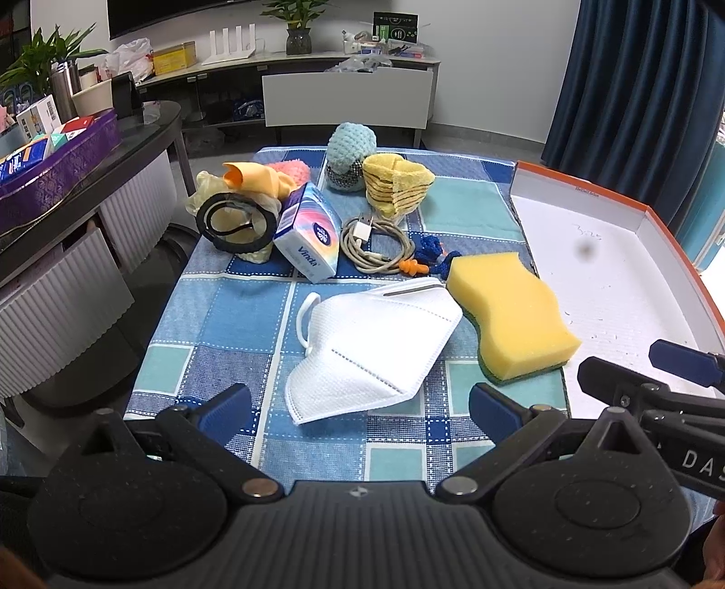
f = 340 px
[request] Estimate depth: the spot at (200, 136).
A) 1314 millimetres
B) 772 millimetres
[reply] A) 1314 millimetres
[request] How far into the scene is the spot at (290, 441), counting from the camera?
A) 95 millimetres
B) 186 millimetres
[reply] B) 186 millimetres
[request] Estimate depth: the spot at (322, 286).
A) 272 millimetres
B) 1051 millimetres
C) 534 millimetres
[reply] A) 272 millimetres
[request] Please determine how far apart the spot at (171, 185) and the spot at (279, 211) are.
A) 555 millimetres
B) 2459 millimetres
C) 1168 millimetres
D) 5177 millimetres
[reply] A) 555 millimetres
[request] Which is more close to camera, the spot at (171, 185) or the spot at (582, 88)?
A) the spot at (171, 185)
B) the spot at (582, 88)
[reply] A) the spot at (171, 185)
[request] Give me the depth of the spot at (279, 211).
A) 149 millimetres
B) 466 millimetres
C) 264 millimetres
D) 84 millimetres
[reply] C) 264 millimetres
